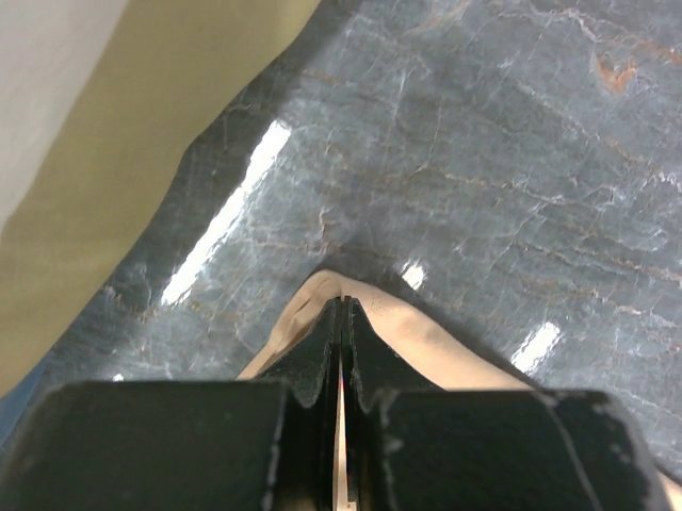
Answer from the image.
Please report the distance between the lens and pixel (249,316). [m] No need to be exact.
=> 0.20 m
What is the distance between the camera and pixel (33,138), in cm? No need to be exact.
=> 7 cm
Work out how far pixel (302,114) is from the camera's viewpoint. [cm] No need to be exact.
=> 17 cm
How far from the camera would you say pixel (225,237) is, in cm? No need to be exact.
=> 19 cm
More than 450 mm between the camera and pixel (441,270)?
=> no
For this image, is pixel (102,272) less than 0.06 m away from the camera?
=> no
